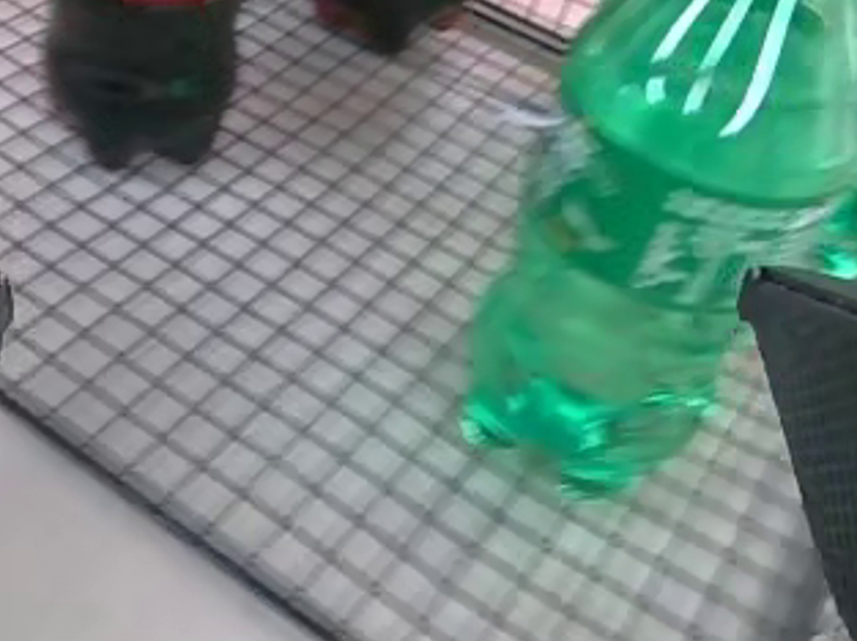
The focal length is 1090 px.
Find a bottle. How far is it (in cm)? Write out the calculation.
Pixel: (702, 157)
Edges: (562, 97), (838, 195)
Size in the image = sqrt((838 - 562)^2 + (195 - 97)^2) = 293 px
Physical size: about 5.5 cm
Distance = focal length * physical size / size in the image = 1090 * 5.5 / 293 = 20.5 cm
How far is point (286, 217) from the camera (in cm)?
33.7
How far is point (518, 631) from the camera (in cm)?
24.3
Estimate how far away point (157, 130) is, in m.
0.326
